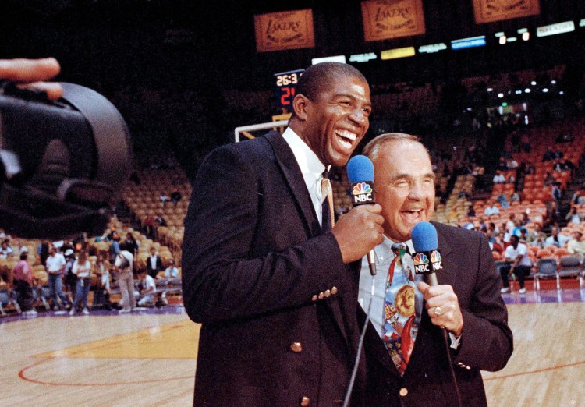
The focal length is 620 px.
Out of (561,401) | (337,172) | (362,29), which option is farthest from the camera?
(337,172)

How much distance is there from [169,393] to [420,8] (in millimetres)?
13804

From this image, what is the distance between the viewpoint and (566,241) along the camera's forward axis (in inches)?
504

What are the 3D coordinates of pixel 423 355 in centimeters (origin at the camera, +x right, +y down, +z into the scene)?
(37, 42, 172)

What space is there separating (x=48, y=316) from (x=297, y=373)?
500 inches

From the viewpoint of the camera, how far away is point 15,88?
817mm

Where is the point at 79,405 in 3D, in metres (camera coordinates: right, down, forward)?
(-1.77, 1.68, 5.14)

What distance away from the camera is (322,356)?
1473mm

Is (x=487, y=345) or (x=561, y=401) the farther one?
(x=561, y=401)

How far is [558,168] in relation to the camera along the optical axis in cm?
1792

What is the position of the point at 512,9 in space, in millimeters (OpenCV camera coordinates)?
(5609, -4952, 15844)

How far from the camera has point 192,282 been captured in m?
1.41

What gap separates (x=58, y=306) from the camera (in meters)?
13.7

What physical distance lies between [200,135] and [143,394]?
16415 millimetres

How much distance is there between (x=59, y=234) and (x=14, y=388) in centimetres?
603

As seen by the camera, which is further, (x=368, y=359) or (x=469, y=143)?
(x=469, y=143)

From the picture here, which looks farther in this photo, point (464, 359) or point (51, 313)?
point (51, 313)

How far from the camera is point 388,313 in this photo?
1795 millimetres

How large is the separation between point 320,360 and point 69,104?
856 millimetres

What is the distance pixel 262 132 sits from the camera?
1680 centimetres

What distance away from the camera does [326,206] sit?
63.8 inches

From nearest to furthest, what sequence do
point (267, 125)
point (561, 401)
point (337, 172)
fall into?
point (561, 401), point (267, 125), point (337, 172)

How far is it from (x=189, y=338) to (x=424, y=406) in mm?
7213
